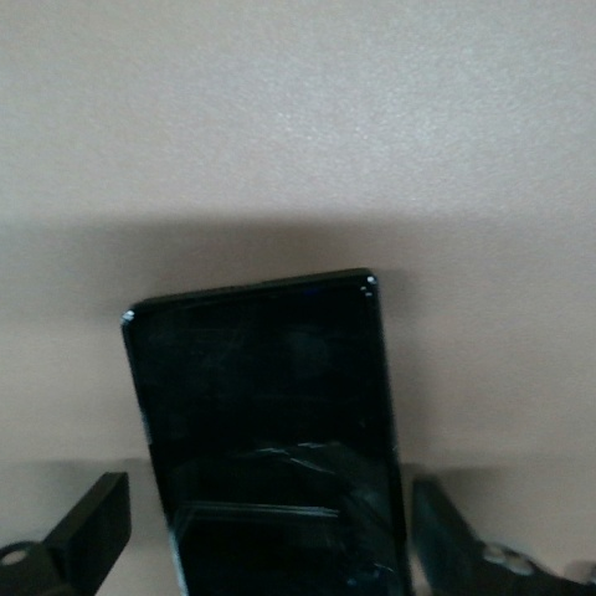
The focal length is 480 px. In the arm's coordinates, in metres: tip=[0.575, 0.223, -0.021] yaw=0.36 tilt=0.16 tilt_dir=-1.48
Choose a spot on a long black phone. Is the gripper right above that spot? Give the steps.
Long black phone: pixel (267, 424)
Where the gripper would land: (271, 485)
Offset right in the image ≈ 0.003 m
Offset up in the image ≈ 0.036 m
Image right, in the arm's axes = (cos(yaw), sin(yaw)) = (cos(0.36), sin(0.36)) = (0.936, 0.352)
Image up, in the arm's axes = (-sin(yaw), cos(yaw)) = (-0.352, 0.936)
Move = offset right × image right + offset up × image up = 0.003 × (0.936, 0.352) + 0.036 × (-0.352, 0.936) = (-0.010, 0.035) m
New position = tip + move = (0.575, 0.223) + (-0.010, 0.035) = (0.565, 0.258) m
Length of the move = √((-0.010)² + 0.035²) = 0.036 m
Lined up (within 0.02 m)? 0.036 ≥ 0.02, so no
